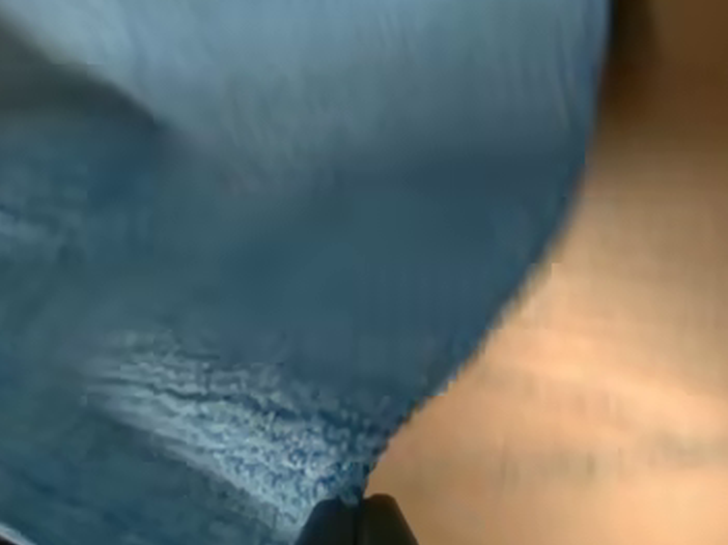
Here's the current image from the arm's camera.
* **distance camera to the spot at (x=401, y=224):** 17 centimeters
* **true distance the spot at (x=193, y=11) to the spot at (x=482, y=125):** 9 centimeters
* **camera range to the spot at (x=191, y=239):** 20 centimeters
* **camera proximity the spot at (x=691, y=25) vs the spot at (x=193, y=11):** the spot at (x=691, y=25)
* **the spot at (x=482, y=125) z distance from camera:** 16 centimeters
